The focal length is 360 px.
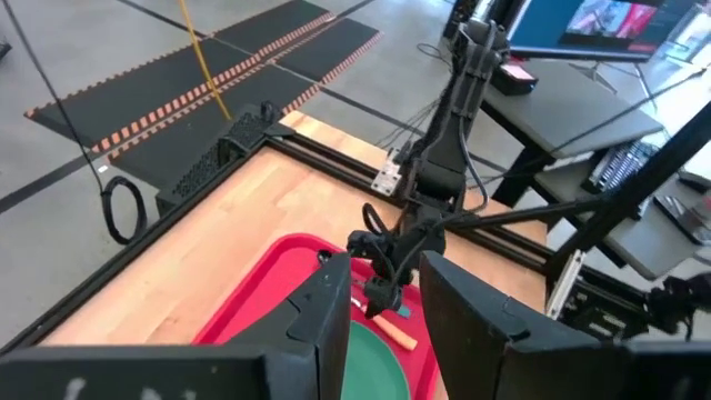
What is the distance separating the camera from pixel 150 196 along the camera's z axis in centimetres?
168.9

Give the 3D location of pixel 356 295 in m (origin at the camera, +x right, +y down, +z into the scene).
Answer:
(-0.004, 0.167, 0.656)

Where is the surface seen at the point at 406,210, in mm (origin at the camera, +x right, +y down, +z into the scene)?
(69, 10, 520)

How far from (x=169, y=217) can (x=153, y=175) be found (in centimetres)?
132.3

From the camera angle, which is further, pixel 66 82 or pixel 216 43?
pixel 216 43

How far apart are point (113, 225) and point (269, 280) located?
1.078 metres

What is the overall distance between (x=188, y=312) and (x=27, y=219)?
4.760 ft

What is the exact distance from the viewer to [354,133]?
243.3 cm

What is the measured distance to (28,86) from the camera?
2010 mm

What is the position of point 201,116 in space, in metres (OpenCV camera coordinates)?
(-0.949, -0.529, 2.166)

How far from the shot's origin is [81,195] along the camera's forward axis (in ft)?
5.308

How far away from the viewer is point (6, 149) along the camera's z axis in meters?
1.696

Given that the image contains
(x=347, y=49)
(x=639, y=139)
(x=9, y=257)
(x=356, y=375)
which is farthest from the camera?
(x=347, y=49)

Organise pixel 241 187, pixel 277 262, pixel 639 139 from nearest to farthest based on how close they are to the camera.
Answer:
pixel 277 262, pixel 241 187, pixel 639 139

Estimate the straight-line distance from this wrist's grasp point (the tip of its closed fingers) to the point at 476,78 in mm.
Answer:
472

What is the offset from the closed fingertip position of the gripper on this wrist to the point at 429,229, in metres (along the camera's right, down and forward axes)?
(0.079, 0.014, 0.345)

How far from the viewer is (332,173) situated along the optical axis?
33.63 inches

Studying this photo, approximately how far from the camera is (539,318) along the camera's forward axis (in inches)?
2.53

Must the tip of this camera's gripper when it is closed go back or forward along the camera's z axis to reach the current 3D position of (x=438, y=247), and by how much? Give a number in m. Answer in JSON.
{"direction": "forward", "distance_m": 0.354}

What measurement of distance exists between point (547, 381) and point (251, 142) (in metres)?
0.858

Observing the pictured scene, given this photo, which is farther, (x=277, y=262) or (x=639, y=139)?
(x=639, y=139)

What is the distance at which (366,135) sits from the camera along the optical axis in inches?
96.95

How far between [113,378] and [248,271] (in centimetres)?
63.6

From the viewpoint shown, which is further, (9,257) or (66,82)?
(66,82)

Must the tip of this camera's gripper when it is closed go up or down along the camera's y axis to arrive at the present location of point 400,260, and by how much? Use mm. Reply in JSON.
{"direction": "down", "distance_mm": 60}

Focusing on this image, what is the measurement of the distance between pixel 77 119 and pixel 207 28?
4.798 feet

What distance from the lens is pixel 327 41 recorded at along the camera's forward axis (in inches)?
128.86
